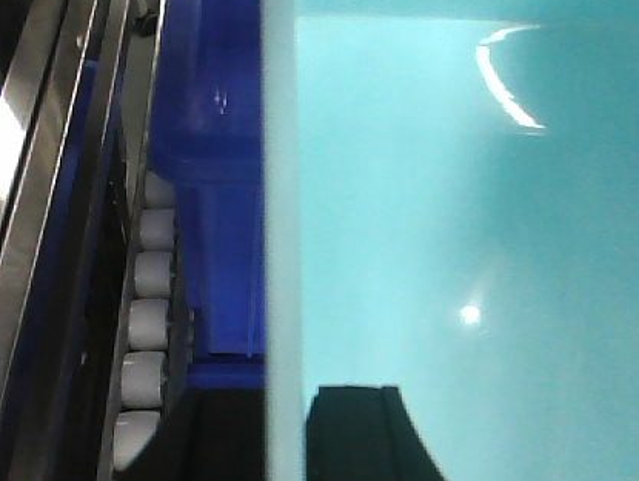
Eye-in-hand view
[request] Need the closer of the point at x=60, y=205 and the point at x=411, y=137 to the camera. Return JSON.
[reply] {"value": "point at x=411, y=137"}
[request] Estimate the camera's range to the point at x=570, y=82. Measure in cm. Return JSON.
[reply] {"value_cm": 22.6}
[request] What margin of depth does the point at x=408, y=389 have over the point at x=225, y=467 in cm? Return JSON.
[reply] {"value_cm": 12.1}
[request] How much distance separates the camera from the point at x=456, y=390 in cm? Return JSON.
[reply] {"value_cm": 21.2}
